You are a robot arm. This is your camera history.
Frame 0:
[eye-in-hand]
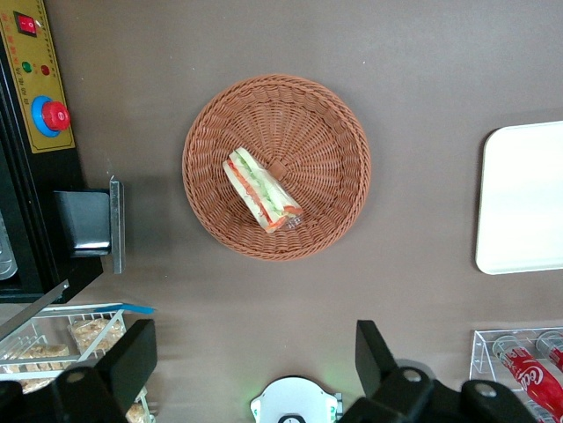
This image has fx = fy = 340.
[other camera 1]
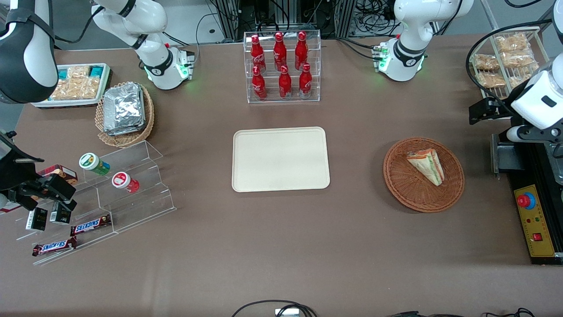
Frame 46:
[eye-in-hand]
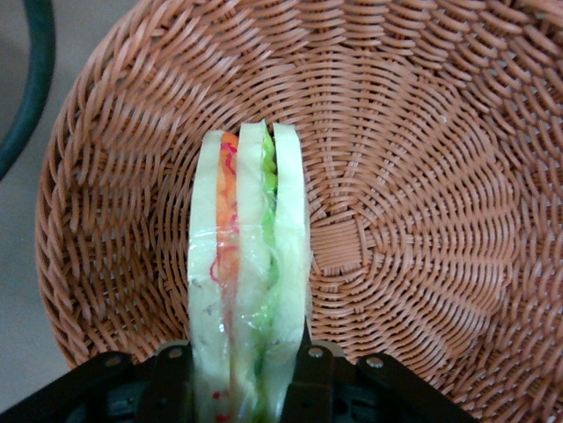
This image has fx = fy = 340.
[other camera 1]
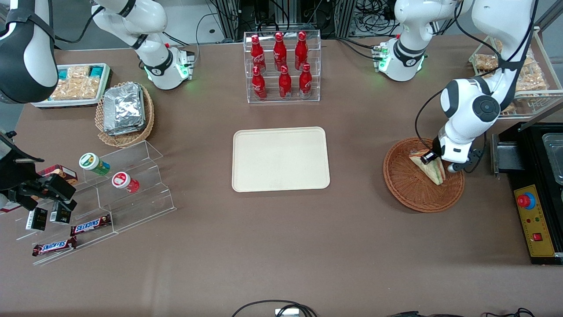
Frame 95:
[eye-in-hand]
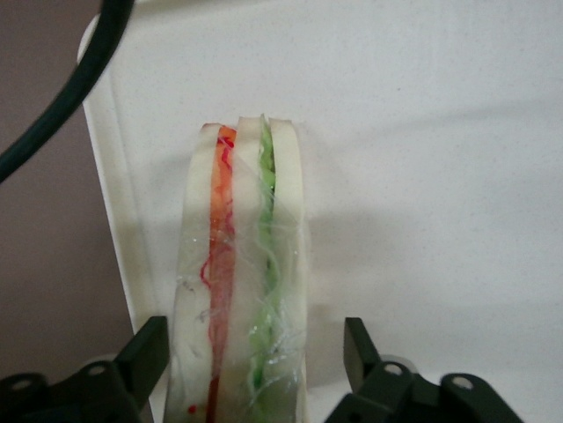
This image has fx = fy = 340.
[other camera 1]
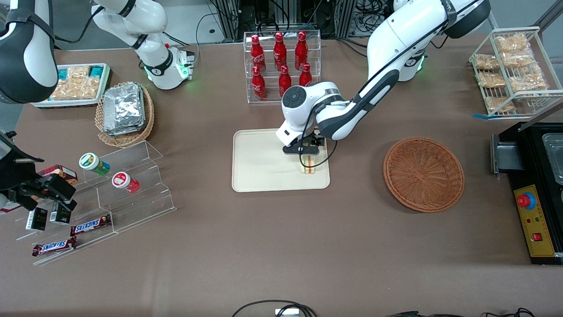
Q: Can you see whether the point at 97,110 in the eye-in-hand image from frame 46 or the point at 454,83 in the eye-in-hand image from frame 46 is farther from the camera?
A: The point at 454,83 in the eye-in-hand image from frame 46
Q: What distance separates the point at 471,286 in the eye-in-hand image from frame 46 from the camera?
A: About 200 mm
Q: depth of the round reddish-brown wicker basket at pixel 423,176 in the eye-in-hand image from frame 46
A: About 194 mm
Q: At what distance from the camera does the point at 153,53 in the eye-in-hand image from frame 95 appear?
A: About 175 mm
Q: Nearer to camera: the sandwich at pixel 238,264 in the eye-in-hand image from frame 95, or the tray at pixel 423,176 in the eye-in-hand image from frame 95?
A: The sandwich
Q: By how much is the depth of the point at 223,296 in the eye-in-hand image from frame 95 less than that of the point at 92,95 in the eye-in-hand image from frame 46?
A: 24 mm
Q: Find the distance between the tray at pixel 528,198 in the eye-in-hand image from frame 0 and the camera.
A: About 582 mm
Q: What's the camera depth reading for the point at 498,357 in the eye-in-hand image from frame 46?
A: About 198 mm
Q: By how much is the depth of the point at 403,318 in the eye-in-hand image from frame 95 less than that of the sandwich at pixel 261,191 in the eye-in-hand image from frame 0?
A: 327 mm
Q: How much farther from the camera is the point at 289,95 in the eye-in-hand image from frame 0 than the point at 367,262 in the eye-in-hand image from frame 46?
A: 316 mm
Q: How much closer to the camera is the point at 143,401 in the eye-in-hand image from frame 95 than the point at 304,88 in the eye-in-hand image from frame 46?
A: 67 mm
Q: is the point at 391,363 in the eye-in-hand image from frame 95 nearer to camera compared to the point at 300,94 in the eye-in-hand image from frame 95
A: Yes
